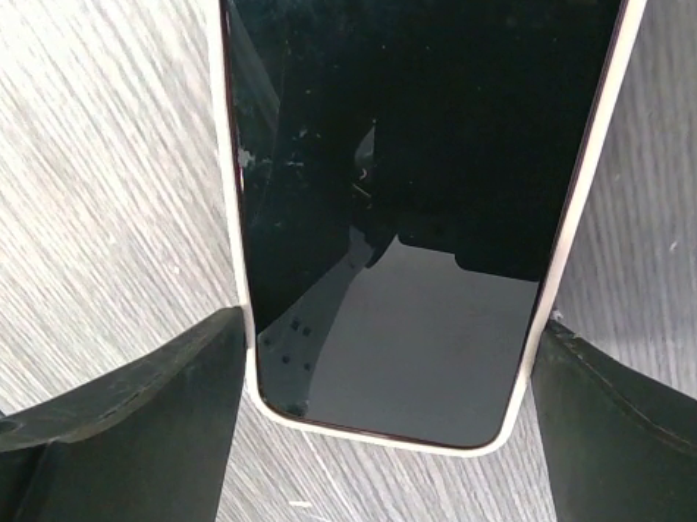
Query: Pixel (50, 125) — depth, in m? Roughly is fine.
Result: 0.14 m
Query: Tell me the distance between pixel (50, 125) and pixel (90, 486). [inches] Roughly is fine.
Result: 4 in
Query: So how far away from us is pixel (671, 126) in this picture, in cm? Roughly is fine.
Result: 11 cm
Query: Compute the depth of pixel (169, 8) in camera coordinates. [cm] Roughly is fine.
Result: 12 cm
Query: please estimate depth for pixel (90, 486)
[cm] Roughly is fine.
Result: 8 cm
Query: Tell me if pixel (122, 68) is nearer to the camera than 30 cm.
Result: yes
